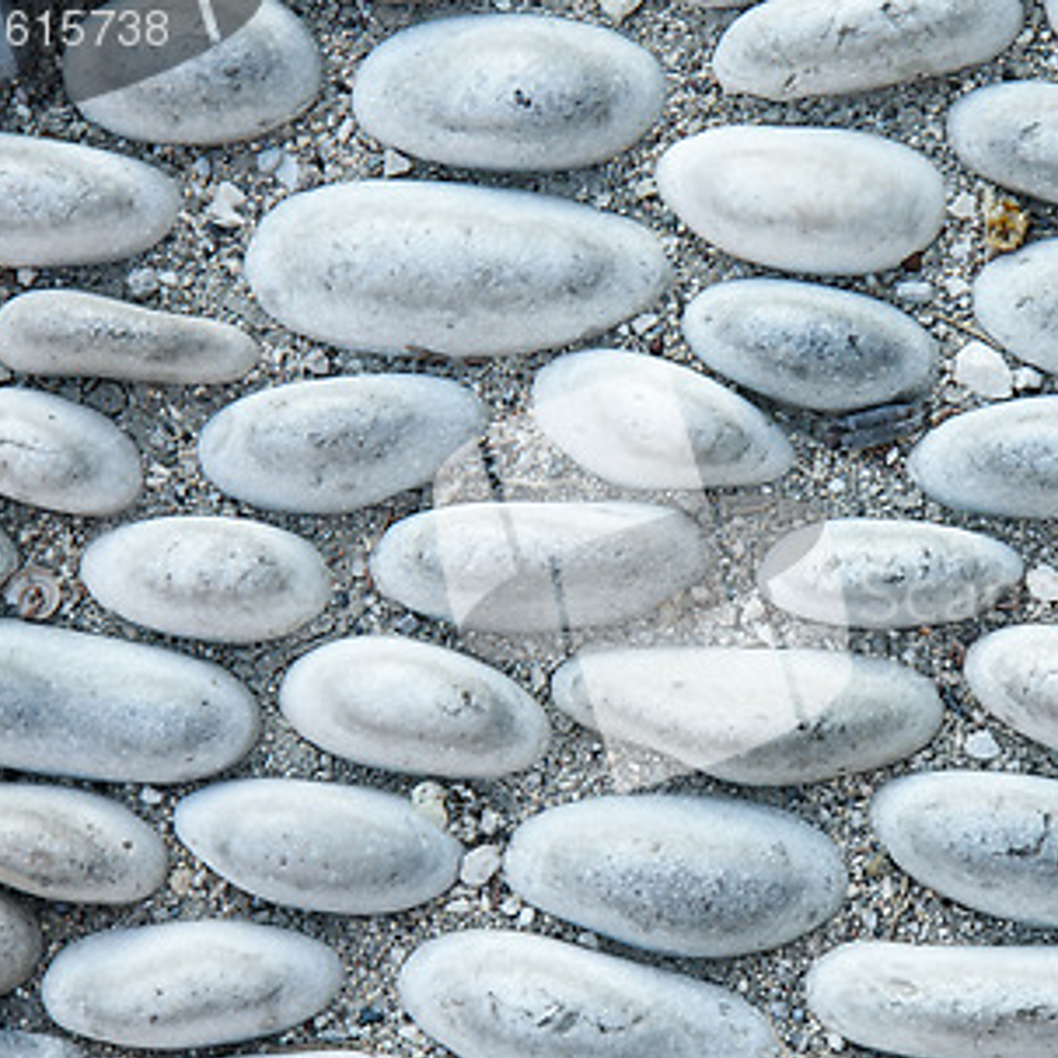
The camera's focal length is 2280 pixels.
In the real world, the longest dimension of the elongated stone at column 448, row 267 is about 0.10 metres.
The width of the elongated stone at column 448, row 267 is 0.04 metres.
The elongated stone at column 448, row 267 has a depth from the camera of 0.54 metres.
